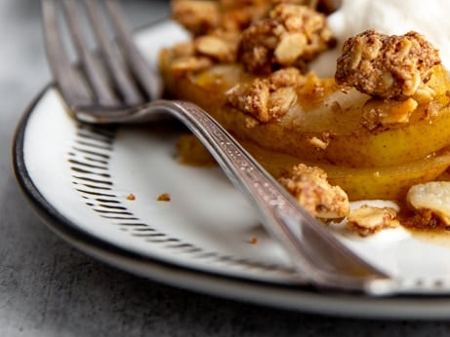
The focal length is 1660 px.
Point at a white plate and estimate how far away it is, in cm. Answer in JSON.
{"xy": [430, 267], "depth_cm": 37.3}
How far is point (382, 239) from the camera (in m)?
0.385
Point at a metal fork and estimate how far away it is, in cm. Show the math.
Position in the image: (139, 101)
Endpoints: (42, 11), (379, 294)
Span in the image = √((379 - 42)² + (294 - 11)²) = 440 px
Physical span ≈ 11.6 cm
Distance = focal length · physical span / span in the image = 1660 · 11.6 / 440 = 43.8 cm
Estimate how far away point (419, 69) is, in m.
0.392
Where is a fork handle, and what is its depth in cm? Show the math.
Position in the image: (279, 208)
Endpoints: (158, 99), (381, 294)
Span in the image = √((381 - 158)² + (294 - 99)²) = 296 px
Physical span ≈ 6.4 cm
Distance = focal length · physical span / span in the image = 1660 · 6.4 / 296 = 35.9 cm
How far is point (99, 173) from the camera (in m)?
0.416
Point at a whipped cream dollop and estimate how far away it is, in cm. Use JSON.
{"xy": [429, 5], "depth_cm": 41.3}
